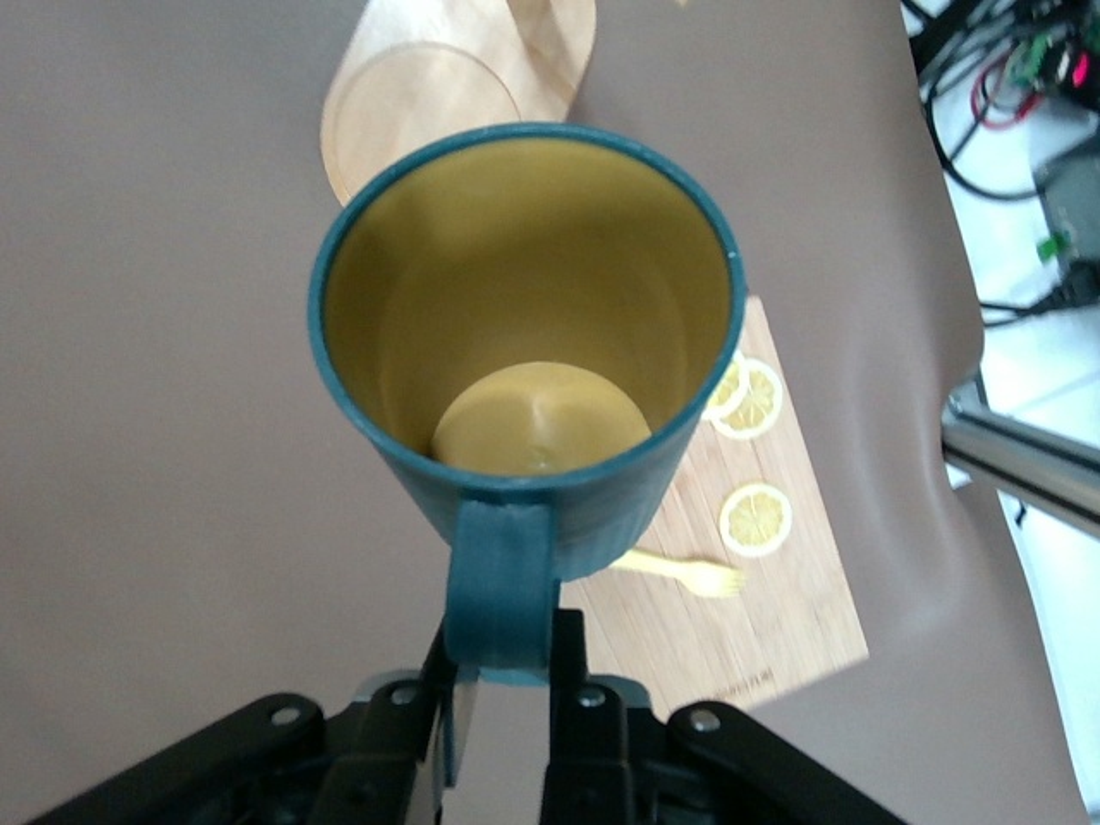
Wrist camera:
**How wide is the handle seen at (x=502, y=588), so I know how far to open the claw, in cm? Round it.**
I'd estimate 2 cm.

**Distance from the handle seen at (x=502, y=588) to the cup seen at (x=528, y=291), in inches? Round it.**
~3 in

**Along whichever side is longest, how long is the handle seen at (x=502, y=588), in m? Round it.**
Around 0.03 m, longest side.

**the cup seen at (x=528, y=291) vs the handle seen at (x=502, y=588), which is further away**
The cup is the more distant one.

